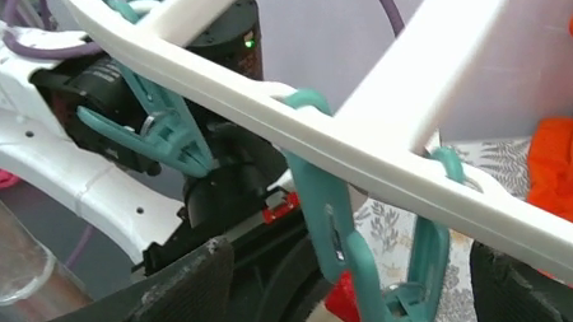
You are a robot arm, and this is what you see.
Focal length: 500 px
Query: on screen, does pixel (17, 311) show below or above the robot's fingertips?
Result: Below
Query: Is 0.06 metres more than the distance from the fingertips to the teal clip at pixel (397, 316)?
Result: Yes
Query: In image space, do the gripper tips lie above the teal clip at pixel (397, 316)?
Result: Yes
